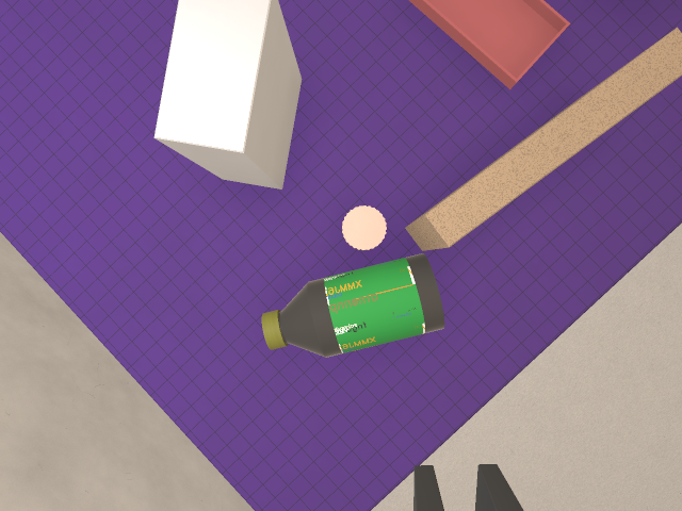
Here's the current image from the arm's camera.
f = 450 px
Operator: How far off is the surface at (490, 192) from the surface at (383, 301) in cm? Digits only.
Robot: 10.9
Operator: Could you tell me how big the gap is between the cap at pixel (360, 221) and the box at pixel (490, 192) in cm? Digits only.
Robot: 1.7
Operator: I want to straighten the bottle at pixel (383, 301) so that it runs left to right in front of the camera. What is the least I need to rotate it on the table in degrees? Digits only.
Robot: 14
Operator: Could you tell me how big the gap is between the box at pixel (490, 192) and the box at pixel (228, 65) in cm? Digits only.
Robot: 11.2
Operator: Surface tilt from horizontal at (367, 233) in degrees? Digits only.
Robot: 0
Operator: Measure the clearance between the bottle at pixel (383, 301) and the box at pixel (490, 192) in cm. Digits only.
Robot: 0.4
